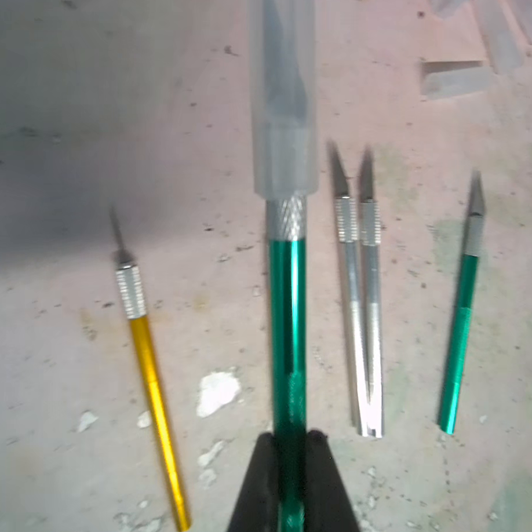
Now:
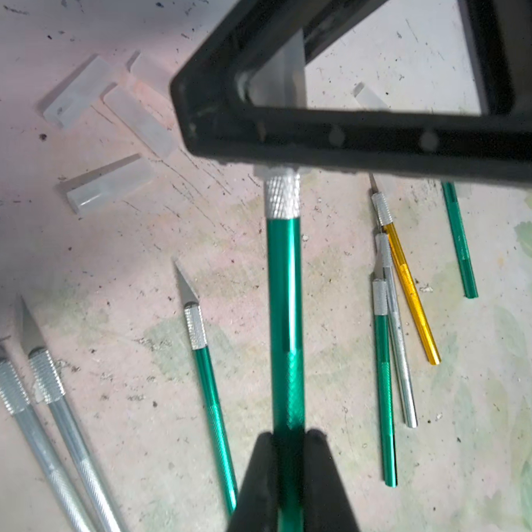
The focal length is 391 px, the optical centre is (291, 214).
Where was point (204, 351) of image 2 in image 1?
[477, 260]
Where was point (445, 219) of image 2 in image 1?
out of view
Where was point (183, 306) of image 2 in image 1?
[469, 214]
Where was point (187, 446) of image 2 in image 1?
[433, 332]
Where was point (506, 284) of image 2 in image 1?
out of view
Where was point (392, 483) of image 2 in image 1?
out of view
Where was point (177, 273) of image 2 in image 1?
[474, 184]
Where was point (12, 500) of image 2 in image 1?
[317, 309]
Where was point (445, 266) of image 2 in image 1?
out of view
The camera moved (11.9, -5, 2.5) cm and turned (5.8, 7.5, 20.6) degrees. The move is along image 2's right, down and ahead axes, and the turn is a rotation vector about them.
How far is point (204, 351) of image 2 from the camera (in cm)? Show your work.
Match in image 1: (477, 260)
Lens distortion: small, but non-square pixels can throw off triangulation
Depth by eye ≈ 19.3 cm
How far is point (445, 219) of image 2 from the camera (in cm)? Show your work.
Match in image 1: out of view, so can't triangulate
Depth by eye ≈ 28.3 cm
